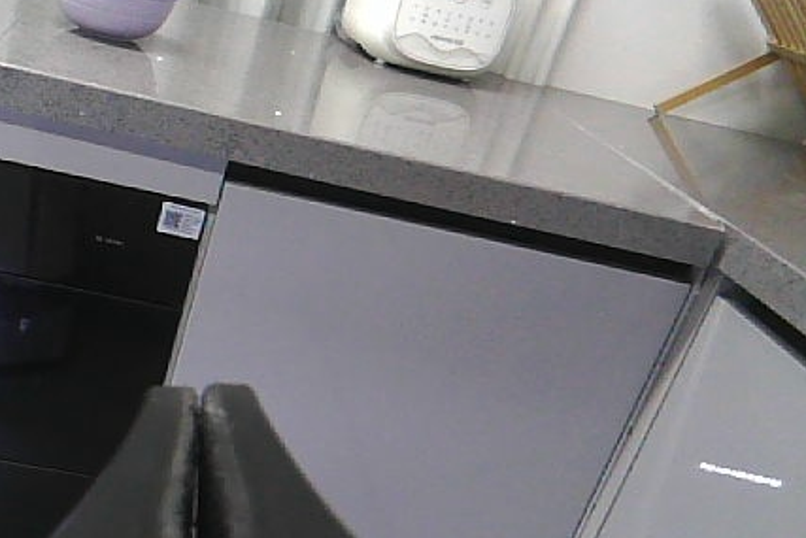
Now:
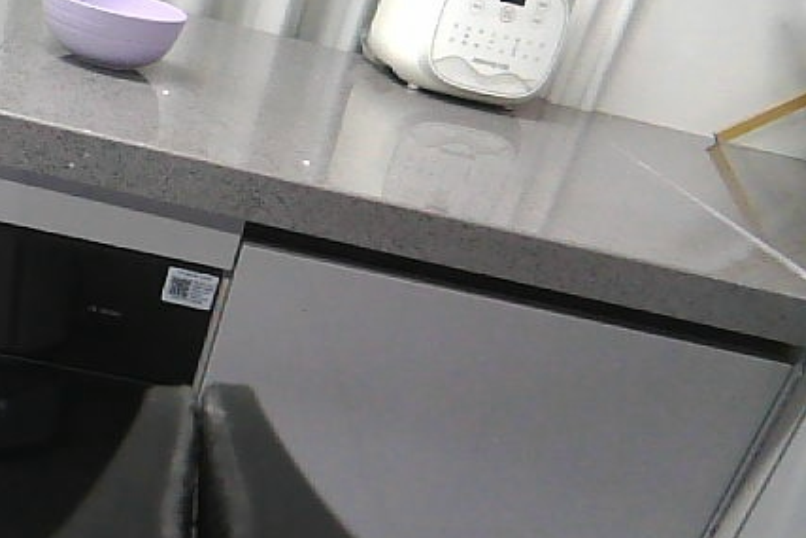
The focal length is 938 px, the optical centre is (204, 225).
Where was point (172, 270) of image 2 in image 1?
[166, 205]
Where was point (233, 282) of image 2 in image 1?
[217, 215]
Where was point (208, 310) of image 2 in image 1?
[197, 239]
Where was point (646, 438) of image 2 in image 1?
[568, 349]
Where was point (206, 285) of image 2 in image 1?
[195, 218]
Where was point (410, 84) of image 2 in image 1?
[378, 59]
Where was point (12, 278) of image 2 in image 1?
[31, 212]
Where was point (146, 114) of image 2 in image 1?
[144, 74]
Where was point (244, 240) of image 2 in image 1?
[226, 179]
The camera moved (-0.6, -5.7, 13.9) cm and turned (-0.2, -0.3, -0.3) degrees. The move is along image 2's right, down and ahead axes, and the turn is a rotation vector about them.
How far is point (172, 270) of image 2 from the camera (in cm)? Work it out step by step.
Same point in image 1: (166, 205)
Lens distortion: small
Without the rotation = (166, 205) rotated by (0.2, 0.3, 0.3) degrees = (171, 202)
Shift in y = 202 − 270 = -68 px
Pixels from centre = 202 − 225 = -23 px
Depth = (focal length × move down − pixels from centre × move ahead) ÷ shift = (938 × (-5.7) − (-23) × 13.9) ÷ (-68) = (-5346.6 − (-319.7)) ÷ (-68) = -5026.9 ÷ (-68) = 73.9 cm
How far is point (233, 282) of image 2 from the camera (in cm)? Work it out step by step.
Same point in image 1: (217, 215)
Lens distortion: small
Without the rotation = (217, 215) rotated by (0.2, 0.3, 0.3) degrees = (222, 212)
Shift in y = 212 − 282 = -70 px
Pixels from centre = 212 − 225 = -13 px
Depth = (focal length × move down − pixels from centre × move ahead) ÷ shift = (938 × (-5.7) − (-13) × 13.9) ÷ (-70) = (-5346.6 − (-180.7)) ÷ (-70) = -5165.9 ÷ (-70) = 73.8 cm
